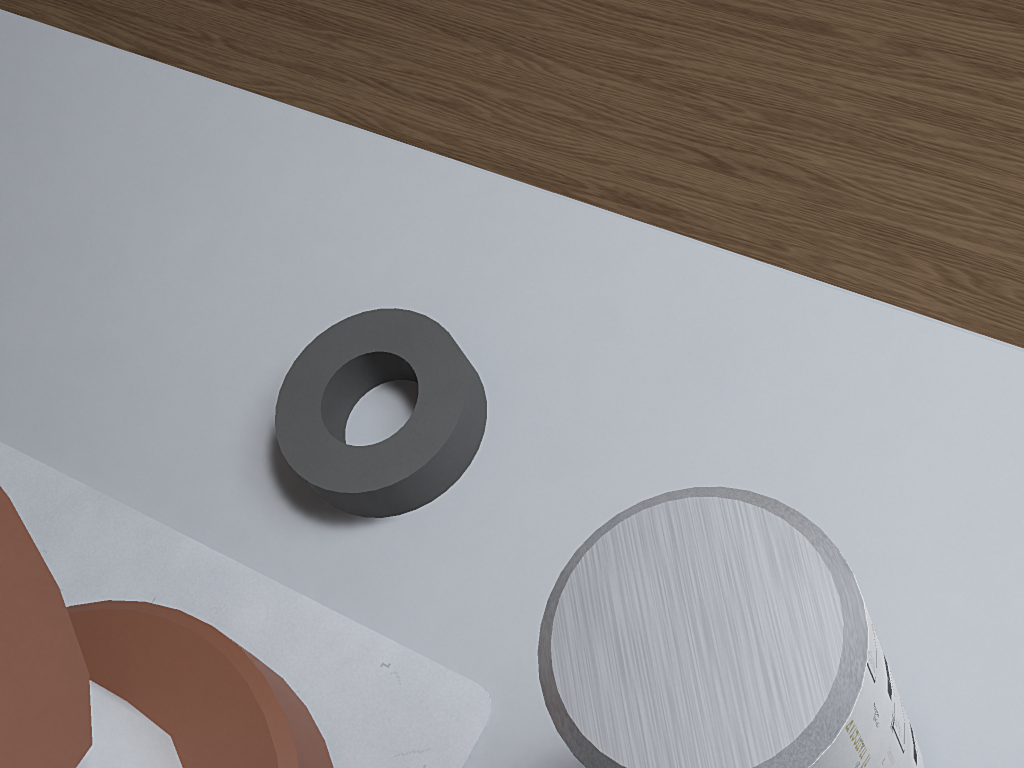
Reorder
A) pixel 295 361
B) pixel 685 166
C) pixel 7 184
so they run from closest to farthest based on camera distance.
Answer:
pixel 295 361 → pixel 7 184 → pixel 685 166

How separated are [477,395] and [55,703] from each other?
19.0 centimetres

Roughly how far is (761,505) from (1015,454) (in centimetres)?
14.5

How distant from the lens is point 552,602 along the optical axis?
333 mm

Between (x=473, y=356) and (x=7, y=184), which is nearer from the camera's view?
(x=473, y=356)

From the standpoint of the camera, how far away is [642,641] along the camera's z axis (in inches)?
12.64

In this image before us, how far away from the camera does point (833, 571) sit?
31.6 centimetres

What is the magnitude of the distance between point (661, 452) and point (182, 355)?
0.569 feet

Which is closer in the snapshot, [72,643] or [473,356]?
[72,643]

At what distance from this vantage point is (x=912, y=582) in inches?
17.16

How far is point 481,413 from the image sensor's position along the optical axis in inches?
19.57

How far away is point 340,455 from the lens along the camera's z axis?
0.489 metres

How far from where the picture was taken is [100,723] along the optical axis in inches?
15.82

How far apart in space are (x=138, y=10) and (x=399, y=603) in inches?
48.26

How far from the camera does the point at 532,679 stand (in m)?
0.457

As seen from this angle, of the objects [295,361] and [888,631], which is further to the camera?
[295,361]

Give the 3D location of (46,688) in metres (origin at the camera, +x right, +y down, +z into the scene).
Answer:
(-0.096, 0.063, 0.336)

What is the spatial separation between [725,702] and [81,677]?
142 mm

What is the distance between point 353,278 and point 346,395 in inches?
1.92

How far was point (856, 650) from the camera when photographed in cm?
30.9

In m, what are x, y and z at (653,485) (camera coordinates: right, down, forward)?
(0.041, 0.029, 0.473)

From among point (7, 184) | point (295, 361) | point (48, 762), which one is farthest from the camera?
point (7, 184)

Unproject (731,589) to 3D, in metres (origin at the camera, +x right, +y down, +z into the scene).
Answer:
(0.043, 0.040, 0.320)
